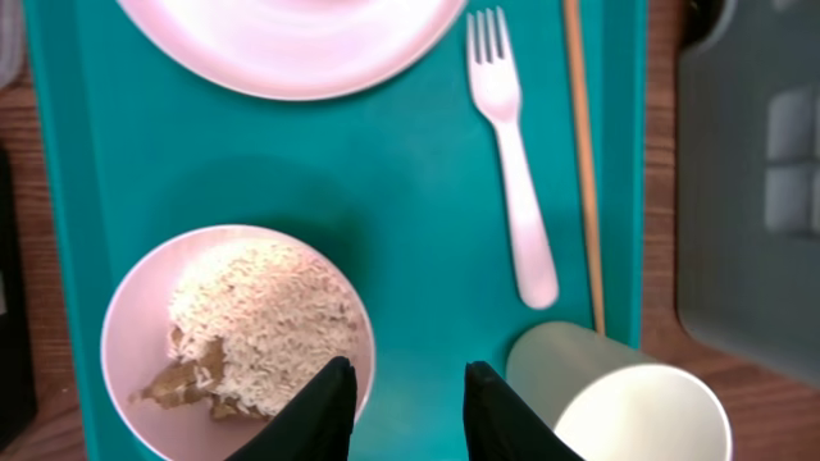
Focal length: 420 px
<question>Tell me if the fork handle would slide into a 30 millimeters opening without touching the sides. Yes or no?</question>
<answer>yes</answer>
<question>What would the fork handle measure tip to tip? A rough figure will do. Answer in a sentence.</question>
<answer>Measured end to end, the fork handle is approximately 105 millimeters.</answer>
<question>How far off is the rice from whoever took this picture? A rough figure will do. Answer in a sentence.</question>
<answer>The rice is at a depth of 220 millimeters.</answer>
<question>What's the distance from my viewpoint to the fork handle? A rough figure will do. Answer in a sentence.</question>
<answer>The fork handle sits 236 millimeters from the camera.</answer>
